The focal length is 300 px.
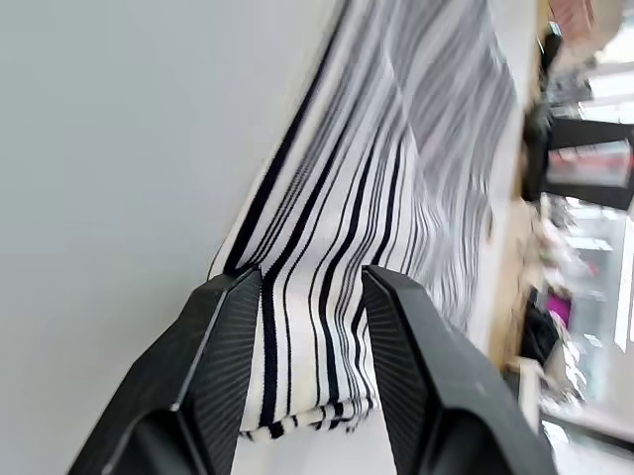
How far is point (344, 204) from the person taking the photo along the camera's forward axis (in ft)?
0.424

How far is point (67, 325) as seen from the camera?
0.075 metres

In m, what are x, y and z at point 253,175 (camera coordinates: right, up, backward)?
(-0.020, 0.026, -0.098)

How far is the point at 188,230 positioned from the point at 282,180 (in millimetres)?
36

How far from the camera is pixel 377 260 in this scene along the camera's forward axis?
151 mm

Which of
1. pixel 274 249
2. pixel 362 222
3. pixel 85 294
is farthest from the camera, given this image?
pixel 362 222

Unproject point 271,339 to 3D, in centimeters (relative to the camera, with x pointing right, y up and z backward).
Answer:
(-1.5, -3.0, -10.9)

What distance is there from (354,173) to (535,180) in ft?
2.186

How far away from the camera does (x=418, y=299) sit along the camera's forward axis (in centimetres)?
7.0

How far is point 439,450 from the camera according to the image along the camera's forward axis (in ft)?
0.188

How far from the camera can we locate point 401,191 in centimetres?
17.0

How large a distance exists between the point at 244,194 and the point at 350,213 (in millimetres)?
53

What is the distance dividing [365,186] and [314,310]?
63 millimetres

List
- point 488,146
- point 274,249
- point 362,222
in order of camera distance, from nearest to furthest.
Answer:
point 274,249 < point 362,222 < point 488,146

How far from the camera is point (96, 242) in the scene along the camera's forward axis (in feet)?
0.252

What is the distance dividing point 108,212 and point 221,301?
3.9 cm

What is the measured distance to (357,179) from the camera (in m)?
0.135

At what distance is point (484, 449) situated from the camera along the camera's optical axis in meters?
0.050

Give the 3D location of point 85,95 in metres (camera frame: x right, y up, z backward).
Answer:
(-0.055, 0.039, -0.072)

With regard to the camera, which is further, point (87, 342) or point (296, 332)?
point (296, 332)

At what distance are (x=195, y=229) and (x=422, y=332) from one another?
0.069 m

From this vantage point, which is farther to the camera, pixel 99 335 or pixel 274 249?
pixel 274 249
